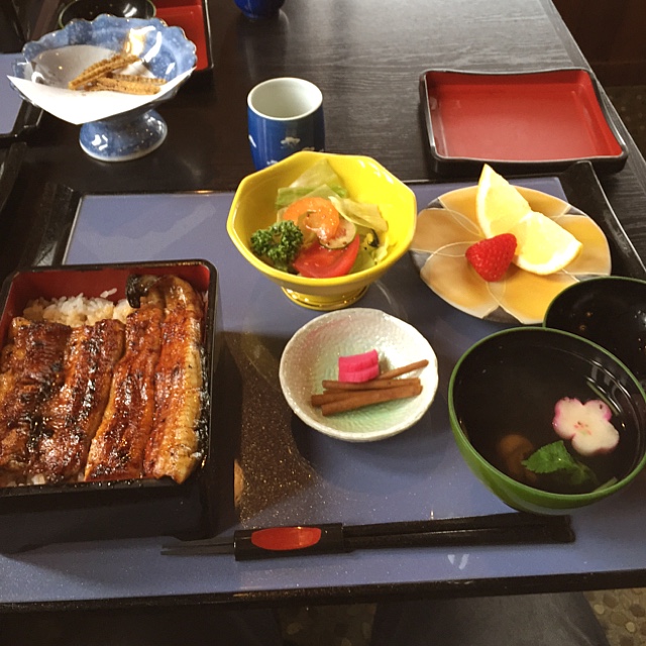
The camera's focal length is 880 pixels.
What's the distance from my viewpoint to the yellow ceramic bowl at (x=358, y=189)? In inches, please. 24.1 in
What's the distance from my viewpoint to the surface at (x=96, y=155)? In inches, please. 27.6 in
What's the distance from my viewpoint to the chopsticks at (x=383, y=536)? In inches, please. 19.1 in
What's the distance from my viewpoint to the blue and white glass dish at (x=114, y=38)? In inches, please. 29.0 in
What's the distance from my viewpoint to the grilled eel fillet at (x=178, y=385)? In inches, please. 19.4 in
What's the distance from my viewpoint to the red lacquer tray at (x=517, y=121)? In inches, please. 28.2 in
